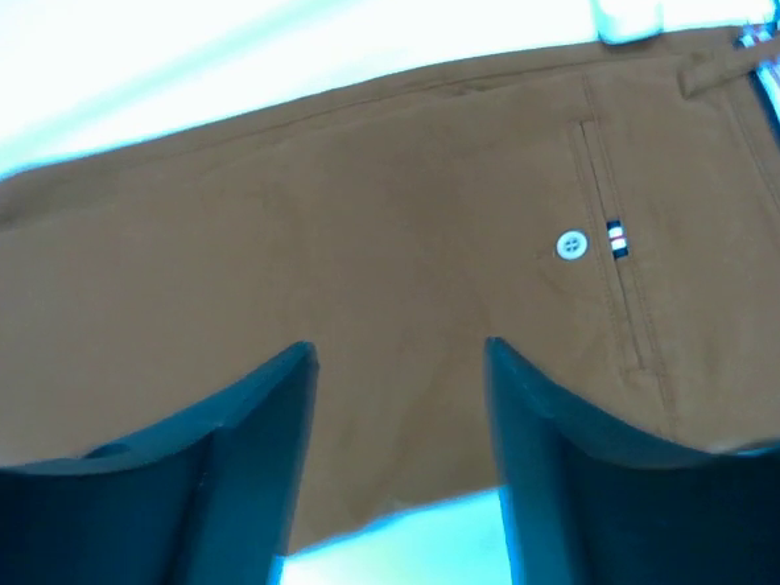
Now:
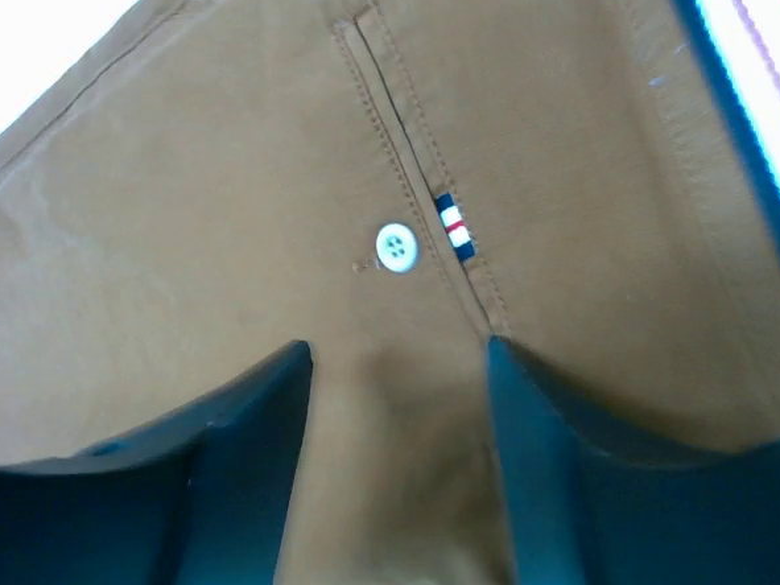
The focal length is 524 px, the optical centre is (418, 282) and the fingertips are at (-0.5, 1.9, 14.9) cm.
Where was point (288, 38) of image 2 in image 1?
[529, 123]
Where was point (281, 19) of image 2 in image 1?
[528, 112]
